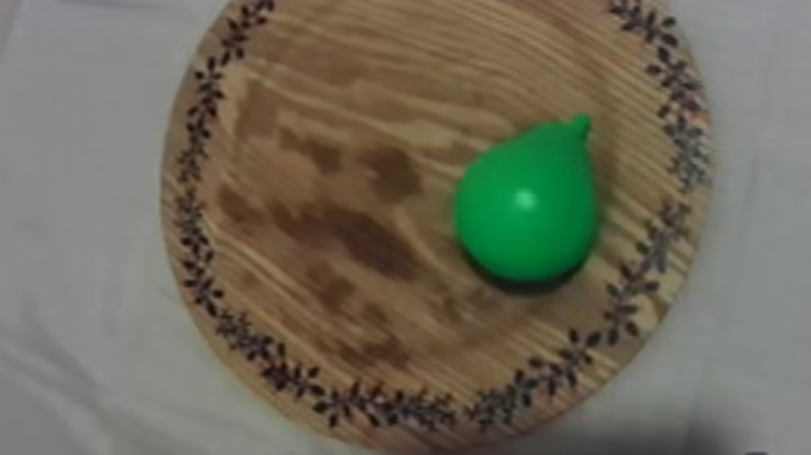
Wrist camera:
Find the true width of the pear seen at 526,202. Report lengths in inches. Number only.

2.6

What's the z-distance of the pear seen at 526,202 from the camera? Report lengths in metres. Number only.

0.301

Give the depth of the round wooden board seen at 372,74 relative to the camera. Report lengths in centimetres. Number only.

37.8

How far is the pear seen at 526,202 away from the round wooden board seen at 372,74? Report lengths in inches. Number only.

5.7

